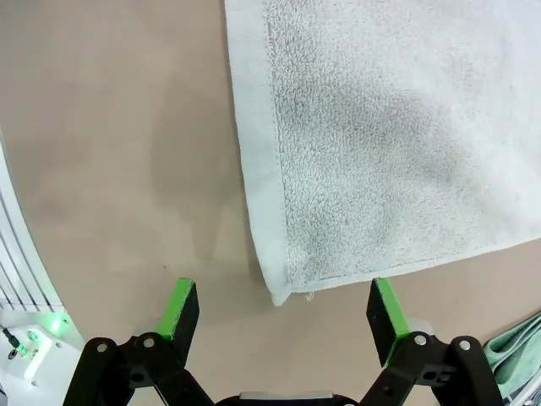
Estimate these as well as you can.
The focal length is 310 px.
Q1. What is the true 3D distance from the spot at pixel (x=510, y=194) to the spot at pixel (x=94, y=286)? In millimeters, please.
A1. 281

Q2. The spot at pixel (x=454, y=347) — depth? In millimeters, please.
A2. 87

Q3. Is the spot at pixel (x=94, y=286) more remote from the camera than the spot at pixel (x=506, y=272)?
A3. No.

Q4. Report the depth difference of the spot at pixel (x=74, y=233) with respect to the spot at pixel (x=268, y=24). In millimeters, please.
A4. 32

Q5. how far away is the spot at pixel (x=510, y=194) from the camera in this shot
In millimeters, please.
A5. 168

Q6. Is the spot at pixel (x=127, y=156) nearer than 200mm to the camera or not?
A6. Yes.

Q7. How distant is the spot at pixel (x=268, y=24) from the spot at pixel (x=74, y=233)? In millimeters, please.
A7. 146

